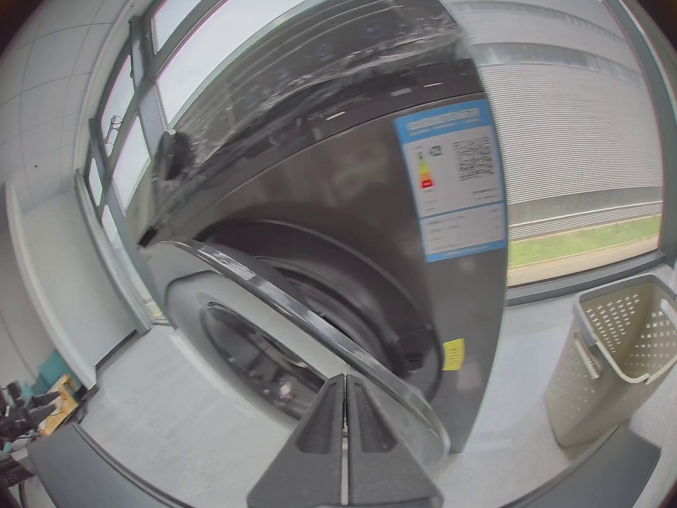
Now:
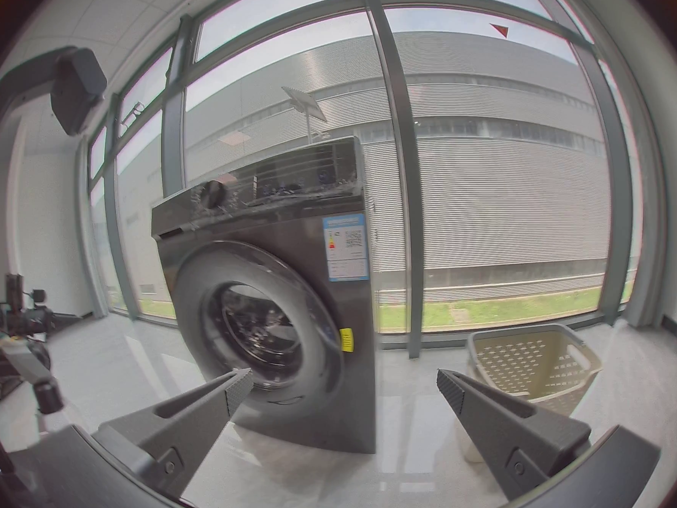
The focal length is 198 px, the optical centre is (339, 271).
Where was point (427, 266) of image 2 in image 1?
hidden
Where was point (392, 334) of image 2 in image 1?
hidden
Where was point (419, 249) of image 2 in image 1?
hidden
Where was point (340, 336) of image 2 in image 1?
[442, 350]
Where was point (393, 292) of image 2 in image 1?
hidden
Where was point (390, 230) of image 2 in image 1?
hidden
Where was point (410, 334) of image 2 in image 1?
hidden
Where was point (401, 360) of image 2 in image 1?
hidden
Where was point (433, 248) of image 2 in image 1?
hidden
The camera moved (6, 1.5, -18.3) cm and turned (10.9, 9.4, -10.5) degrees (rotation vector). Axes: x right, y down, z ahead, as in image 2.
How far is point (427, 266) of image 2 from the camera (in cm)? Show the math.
Same point in image 1: hidden, so can't triangulate
Estimated depth ≈ 91.0 cm
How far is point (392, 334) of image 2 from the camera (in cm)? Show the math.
Same point in image 1: hidden, so can't triangulate
Estimated depth ≈ 105.3 cm
